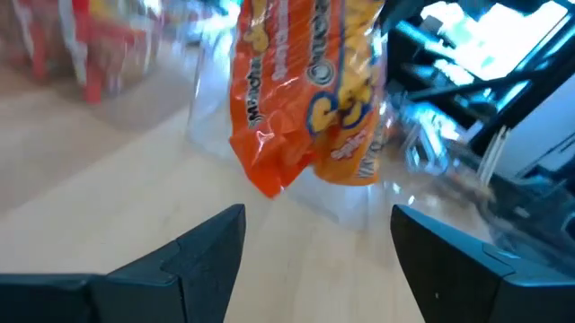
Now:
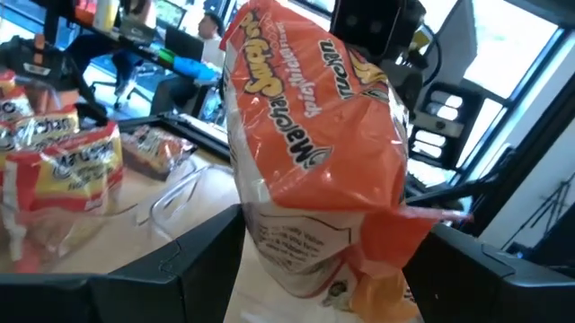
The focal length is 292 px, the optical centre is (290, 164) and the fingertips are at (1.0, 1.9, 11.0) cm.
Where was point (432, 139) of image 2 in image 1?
out of view
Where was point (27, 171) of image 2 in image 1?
out of view
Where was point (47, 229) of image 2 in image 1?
[105, 56]
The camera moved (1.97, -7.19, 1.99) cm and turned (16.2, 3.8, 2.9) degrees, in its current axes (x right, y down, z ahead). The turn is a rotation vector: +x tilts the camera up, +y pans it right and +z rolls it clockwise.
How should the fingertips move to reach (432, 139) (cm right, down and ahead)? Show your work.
Same point in image 1: out of view, so can't triangulate
Estimated depth ≈ 20.7 cm
Right of the camera = (x - centre x) × depth / focal length = (432 - 290) × 20.7 / 292 = 10.1 cm
Down from the camera = (y - centre y) × depth / focal length = (139 - 164) × 20.7 / 292 = -1.8 cm
From the fingertips = (right, down, depth) - fingertips = (10.1, -1.8, 20.7) - (1.0, 1.9, 11.0) = (9.1, -3.7, 9.7) cm
Between the fingers? no
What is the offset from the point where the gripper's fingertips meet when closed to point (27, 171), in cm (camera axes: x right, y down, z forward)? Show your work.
Same point in image 1: out of view, so can't triangulate
Estimated depth ≈ 23.0 cm
Right of the camera ≈ -21.0 cm
Down from the camera ≈ 0.6 cm
From the fingertips = (right, down, depth) - fingertips = (-21.0, 0.6, 23.0) - (1.0, 1.9, 11.0) = (-22.0, -1.3, 12.0) cm
Between the fingers? no
